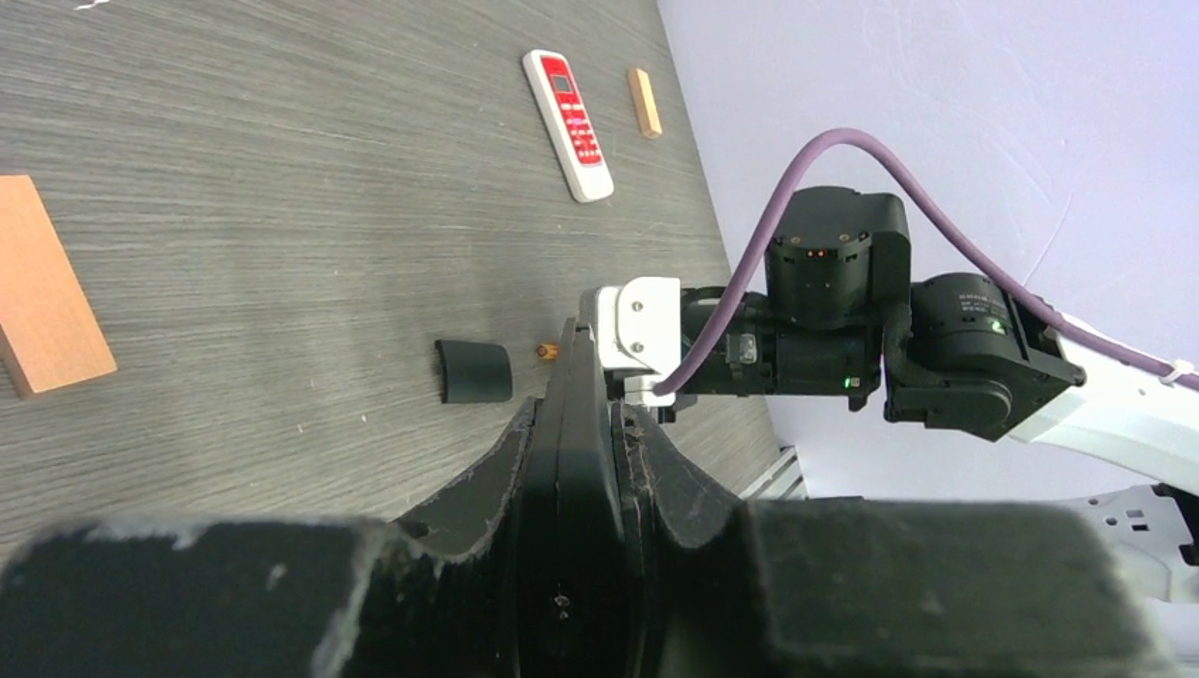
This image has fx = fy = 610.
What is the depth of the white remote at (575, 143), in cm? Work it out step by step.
True span ≈ 13.6 cm
Endpoints: (540, 49), (597, 200)
Apparent span = √((597 − 540)² + (200 − 49)²) = 161 px
Distance = focal length × true span / apparent span = 610 × 13.6 / 161 = 51.5 cm
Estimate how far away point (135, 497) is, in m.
0.227
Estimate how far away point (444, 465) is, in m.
0.350
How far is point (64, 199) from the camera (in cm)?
23.2
